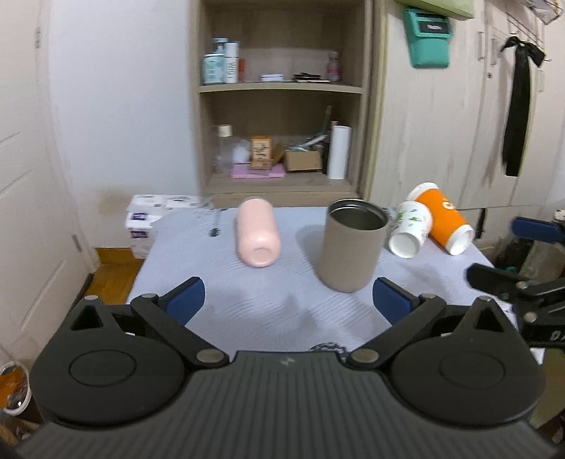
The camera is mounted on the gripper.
The pink cup located at <257, 234> measures 5.6 cm across.
The taupe cup located at <363, 238> measures 7.0 cm across.
The span of the taupe cup located at <363, 238> along its longest direction is 12.0 cm.
